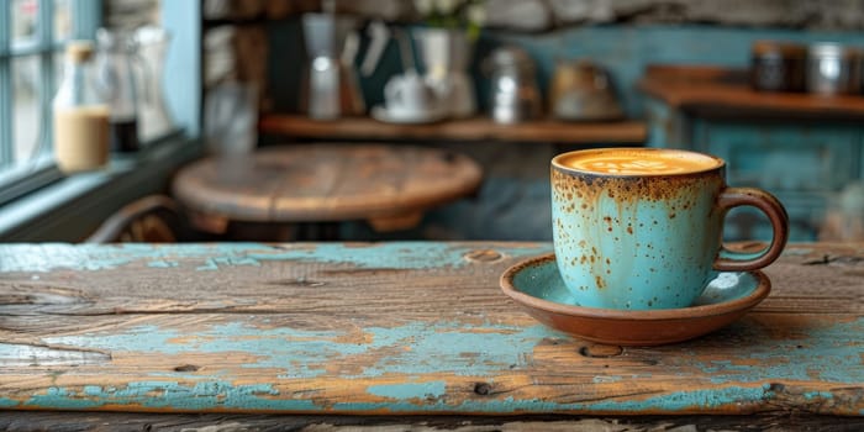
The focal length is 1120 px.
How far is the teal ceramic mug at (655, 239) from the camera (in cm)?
73.8
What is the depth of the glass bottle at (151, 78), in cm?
274.6
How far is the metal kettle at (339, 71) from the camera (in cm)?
358.0
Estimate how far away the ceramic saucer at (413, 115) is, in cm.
338.9
